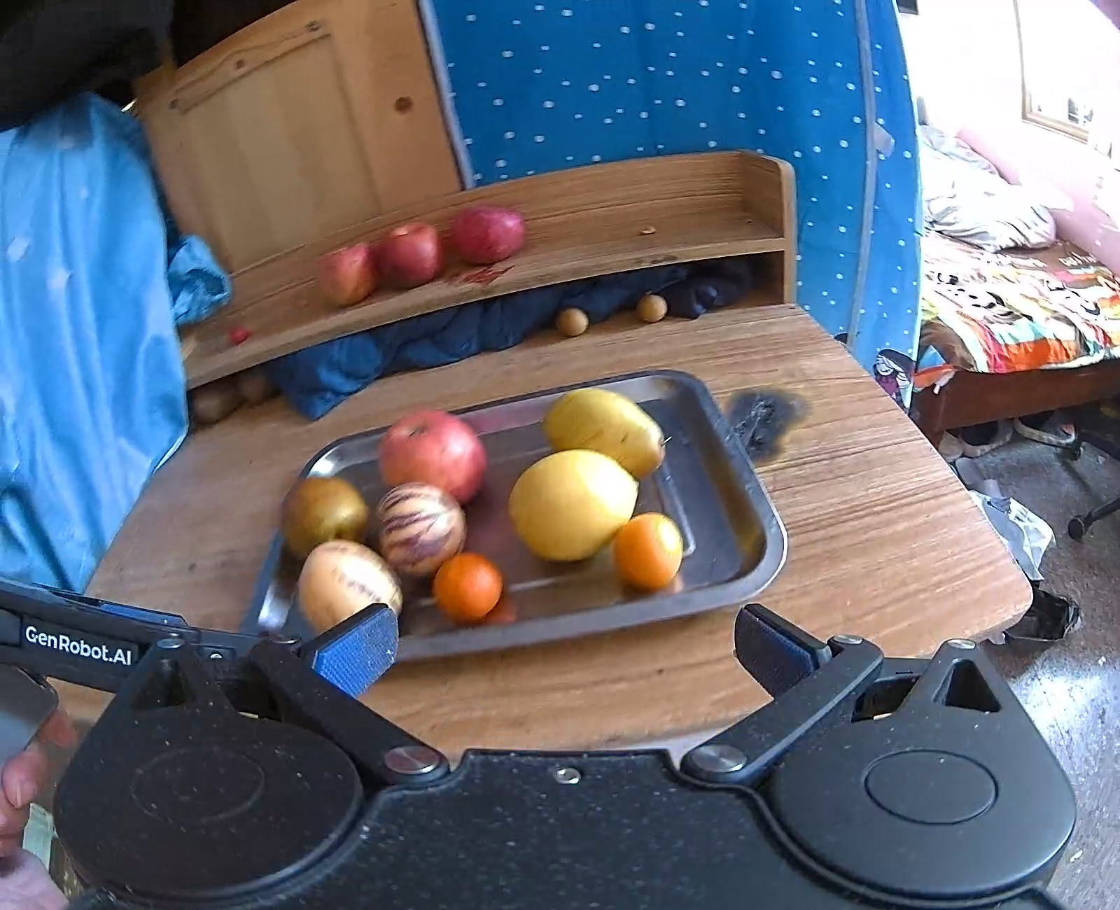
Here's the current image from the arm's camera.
Confirm or deny: the small orange at (647, 544) is wider than 6 cm. True or false? false
